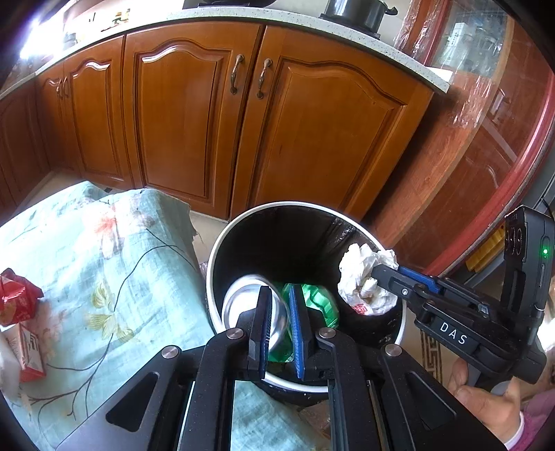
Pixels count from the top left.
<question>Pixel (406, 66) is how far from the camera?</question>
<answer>Roughly 32.2 cm</answer>
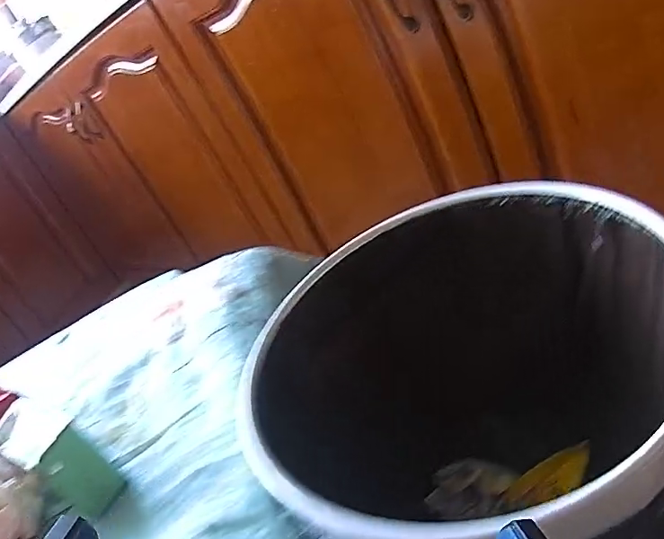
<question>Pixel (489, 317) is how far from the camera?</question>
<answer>Roughly 29.6 cm</answer>
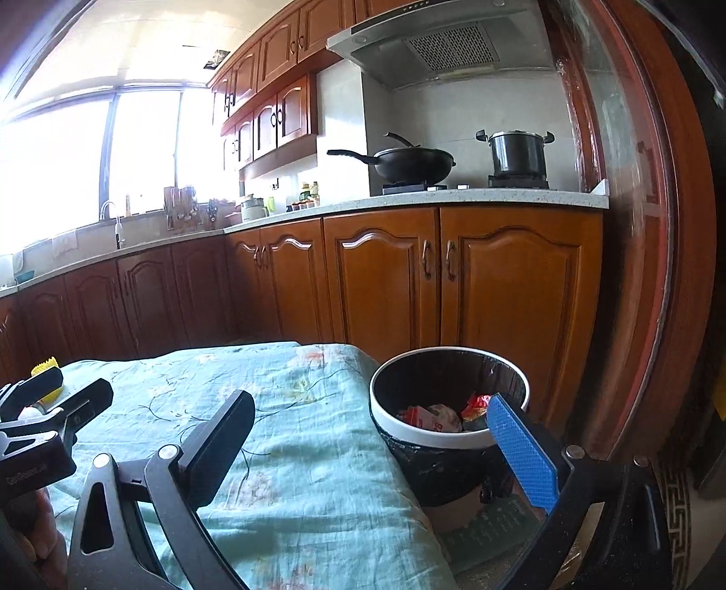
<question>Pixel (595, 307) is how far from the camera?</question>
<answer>Roughly 50.2 cm</answer>
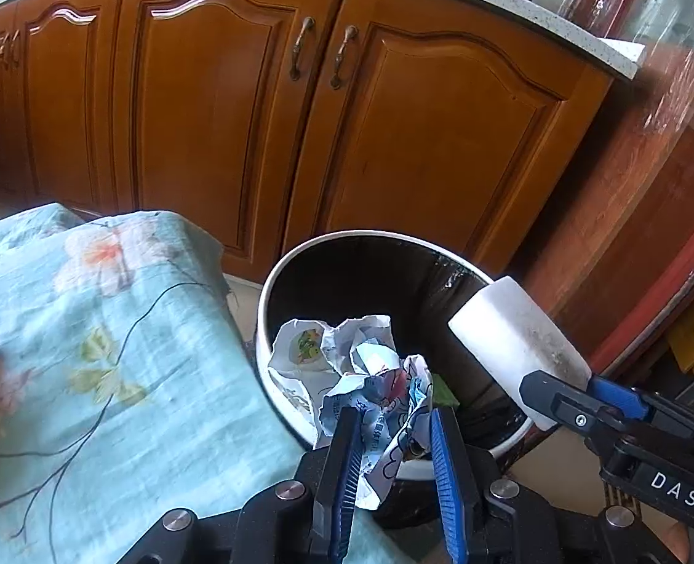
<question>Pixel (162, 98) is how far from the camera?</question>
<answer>Roughly 57.0 cm</answer>
